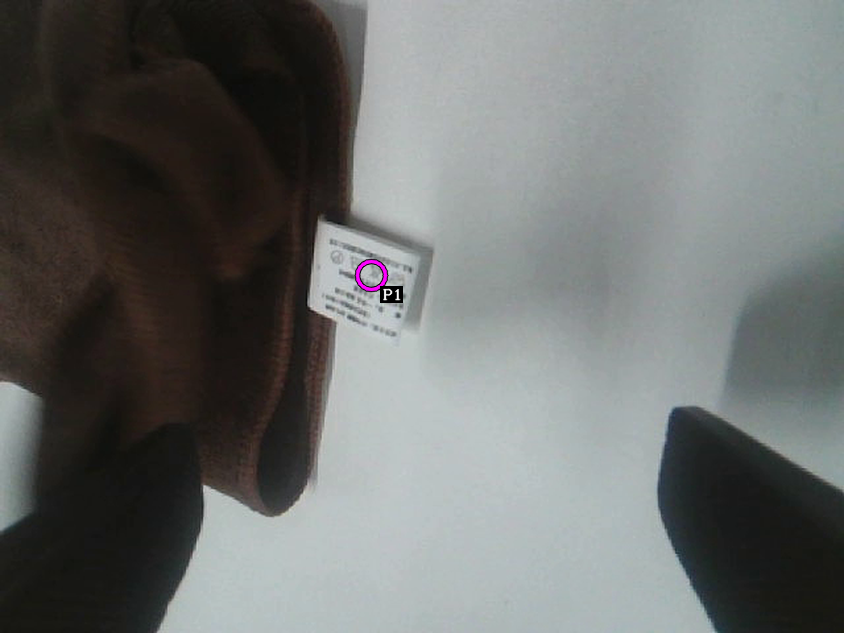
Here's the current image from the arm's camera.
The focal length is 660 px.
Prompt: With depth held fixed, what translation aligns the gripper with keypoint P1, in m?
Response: left: 0.012 metres, up: 0.017 metres

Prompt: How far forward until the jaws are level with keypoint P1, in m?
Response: approximately 0.056 metres

